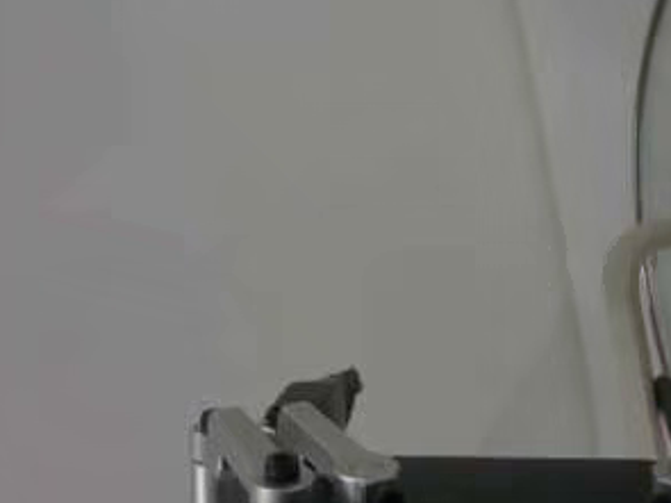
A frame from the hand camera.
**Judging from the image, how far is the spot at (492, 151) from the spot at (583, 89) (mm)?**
I get 127 mm.

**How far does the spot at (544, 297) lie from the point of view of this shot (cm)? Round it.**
Its depth is about 54 cm.

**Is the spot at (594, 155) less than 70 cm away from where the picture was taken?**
yes

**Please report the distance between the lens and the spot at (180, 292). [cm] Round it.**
It's 57 cm away.

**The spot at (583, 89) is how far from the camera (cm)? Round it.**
Depth: 42 cm.

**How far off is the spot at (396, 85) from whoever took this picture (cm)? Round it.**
It's about 55 cm away.

